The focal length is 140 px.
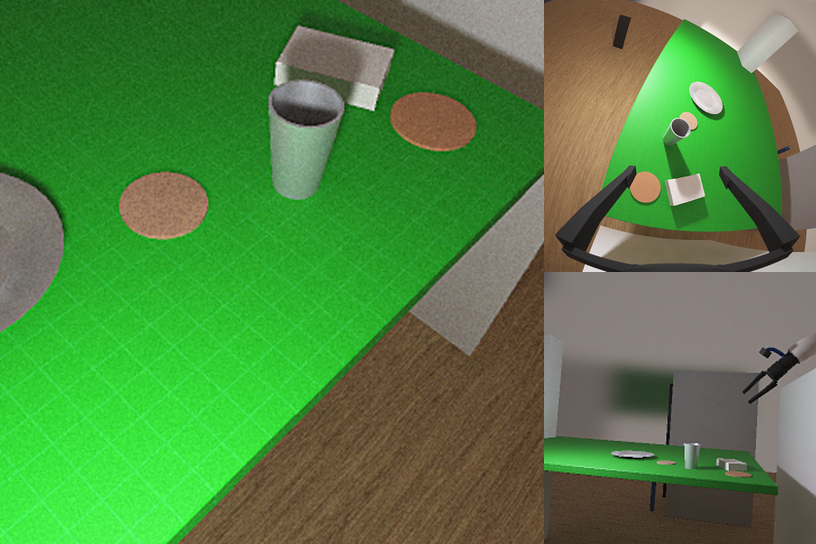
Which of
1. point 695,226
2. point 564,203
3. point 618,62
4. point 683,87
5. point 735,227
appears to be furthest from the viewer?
point 618,62

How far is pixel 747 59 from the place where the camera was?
1.221 meters

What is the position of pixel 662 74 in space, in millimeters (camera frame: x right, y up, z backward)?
(-86, 305, -653)

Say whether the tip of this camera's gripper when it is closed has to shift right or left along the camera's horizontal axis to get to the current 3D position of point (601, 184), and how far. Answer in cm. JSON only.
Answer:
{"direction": "left", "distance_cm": 62.6}

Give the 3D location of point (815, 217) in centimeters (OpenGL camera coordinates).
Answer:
(125.5, -75.2, -70.9)

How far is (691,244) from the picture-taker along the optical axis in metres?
0.872

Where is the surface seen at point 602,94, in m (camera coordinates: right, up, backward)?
(-0.805, 0.439, -1.283)

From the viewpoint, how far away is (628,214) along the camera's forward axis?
35.0 cm

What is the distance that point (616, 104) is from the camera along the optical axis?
1.313m

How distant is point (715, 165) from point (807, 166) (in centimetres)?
126.6

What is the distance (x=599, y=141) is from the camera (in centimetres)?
109.5

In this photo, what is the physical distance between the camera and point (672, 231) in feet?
3.442

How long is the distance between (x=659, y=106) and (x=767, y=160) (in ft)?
2.407

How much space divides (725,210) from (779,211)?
515 mm

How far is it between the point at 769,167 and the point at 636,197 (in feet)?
2.628

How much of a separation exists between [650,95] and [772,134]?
3.085 ft

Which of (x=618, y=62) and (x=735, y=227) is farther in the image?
(x=618, y=62)

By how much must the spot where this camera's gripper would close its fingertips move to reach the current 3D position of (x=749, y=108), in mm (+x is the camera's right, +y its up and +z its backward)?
(500, 241, -762)

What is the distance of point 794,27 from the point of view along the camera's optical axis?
72.7 cm

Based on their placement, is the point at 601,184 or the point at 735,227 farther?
the point at 601,184

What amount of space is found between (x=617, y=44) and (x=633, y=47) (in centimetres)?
26.4

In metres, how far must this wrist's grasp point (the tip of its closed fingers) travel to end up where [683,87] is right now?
0.592

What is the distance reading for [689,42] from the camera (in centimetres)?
96.0

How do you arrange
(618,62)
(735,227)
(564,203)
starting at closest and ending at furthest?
(735,227) < (564,203) < (618,62)

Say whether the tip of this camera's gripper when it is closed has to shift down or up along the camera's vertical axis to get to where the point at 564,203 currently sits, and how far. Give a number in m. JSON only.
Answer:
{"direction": "down", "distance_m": 0.483}

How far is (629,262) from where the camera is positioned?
36.9 cm
